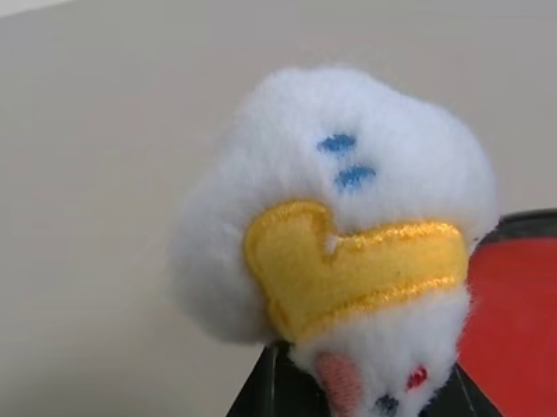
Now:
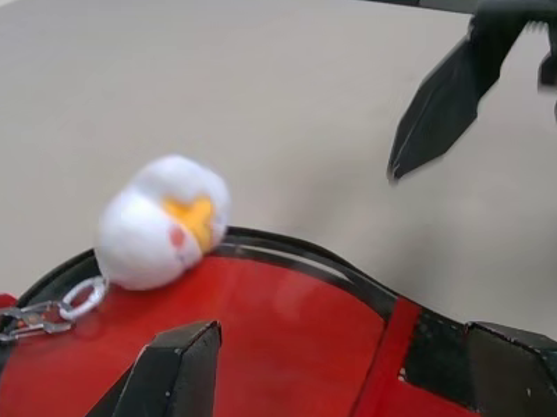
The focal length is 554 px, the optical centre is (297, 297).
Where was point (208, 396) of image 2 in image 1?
on the gripper
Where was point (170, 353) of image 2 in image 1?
on the gripper
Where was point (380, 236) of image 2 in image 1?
out of view
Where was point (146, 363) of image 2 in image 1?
on the gripper
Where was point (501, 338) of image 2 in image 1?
on the gripper
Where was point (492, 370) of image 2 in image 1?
on the gripper
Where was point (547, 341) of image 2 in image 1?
on the gripper
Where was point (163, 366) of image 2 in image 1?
on the gripper
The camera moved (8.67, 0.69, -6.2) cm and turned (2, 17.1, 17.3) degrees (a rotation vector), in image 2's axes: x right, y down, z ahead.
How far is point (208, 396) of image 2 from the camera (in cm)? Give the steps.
Match in image 1: it moves with the camera, so can't triangulate
Depth by eye ≈ 9.6 cm
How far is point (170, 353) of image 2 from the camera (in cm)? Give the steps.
Match in image 1: it moves with the camera, so can't triangulate
Depth by eye ≈ 7.8 cm
